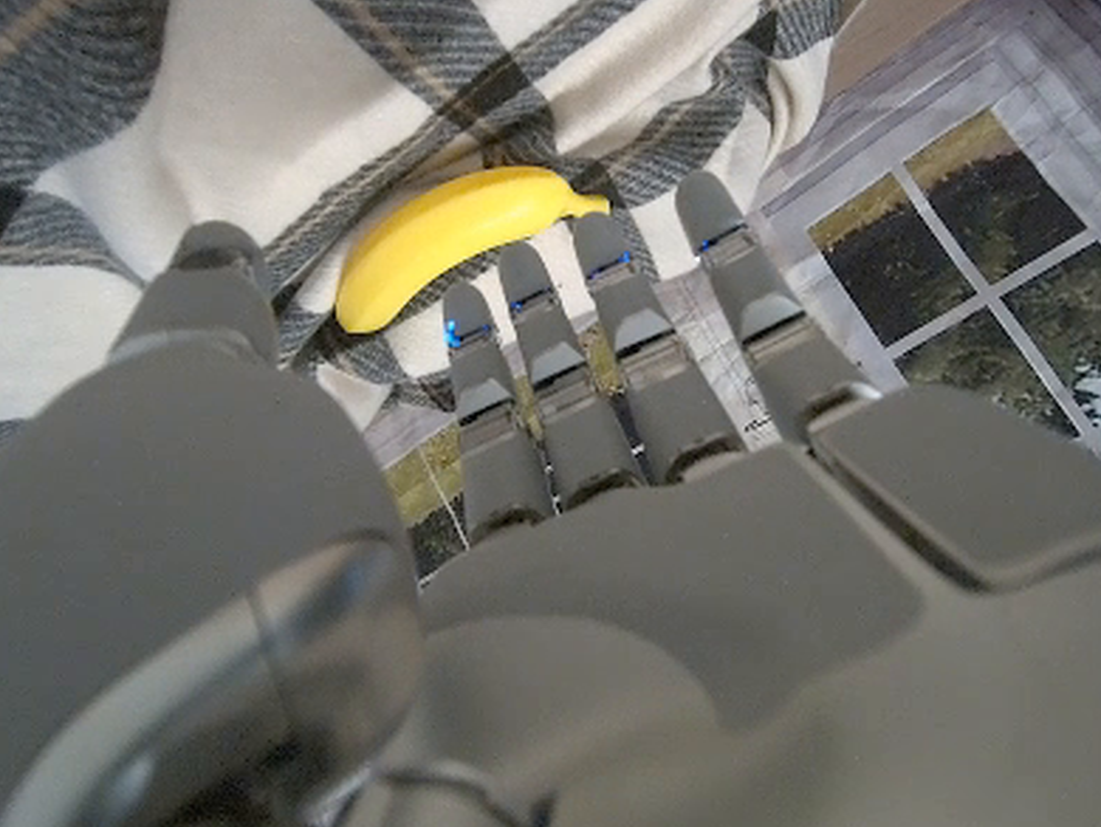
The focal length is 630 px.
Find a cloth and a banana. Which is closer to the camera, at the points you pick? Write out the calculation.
Cloth: at (32, 43), depth ≈ 16.2 cm
Banana: at (484, 210), depth ≈ 30.6 cm
Comparison: 16.2 < 30.6
Answer: cloth
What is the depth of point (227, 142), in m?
0.227
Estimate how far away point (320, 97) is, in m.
0.232
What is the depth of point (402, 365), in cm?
38.3
